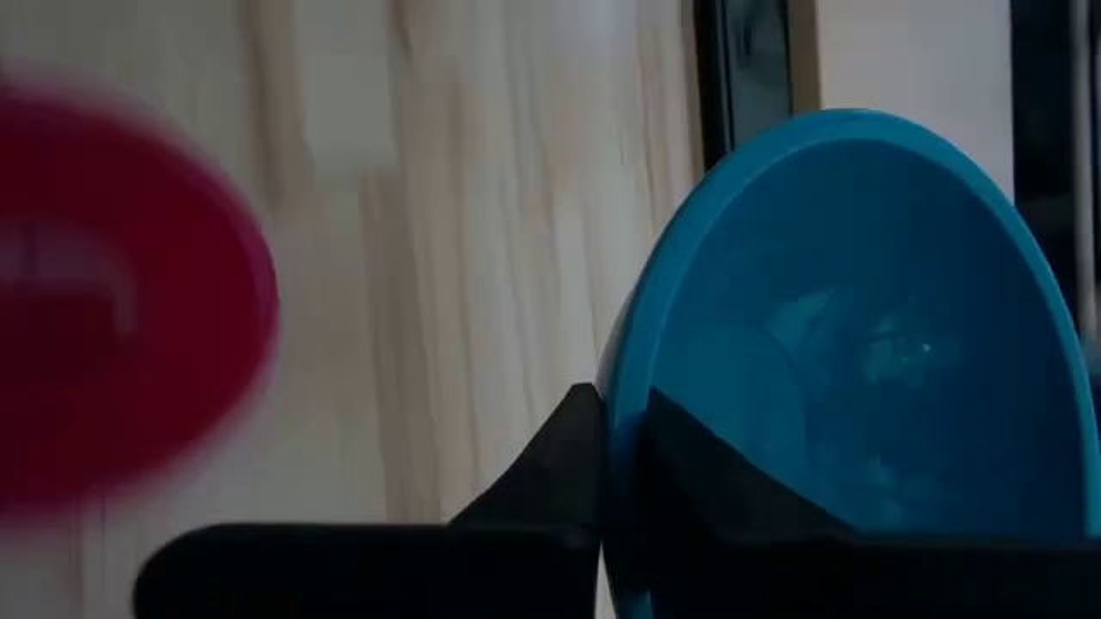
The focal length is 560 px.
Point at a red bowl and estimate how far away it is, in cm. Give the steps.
Pixel: (140, 300)
Edges: (138, 126), (138, 473)
Span in the image = 473 - 126 = 347 px
True span ≈ 10.9 cm
Distance = focal length * true span / span in the image = 560 * 10.9 / 347 = 17.6 cm
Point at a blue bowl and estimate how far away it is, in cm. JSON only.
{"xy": [847, 318], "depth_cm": 15.1}
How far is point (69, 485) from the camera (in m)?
0.154
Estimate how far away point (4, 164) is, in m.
0.164
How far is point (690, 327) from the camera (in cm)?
12.6
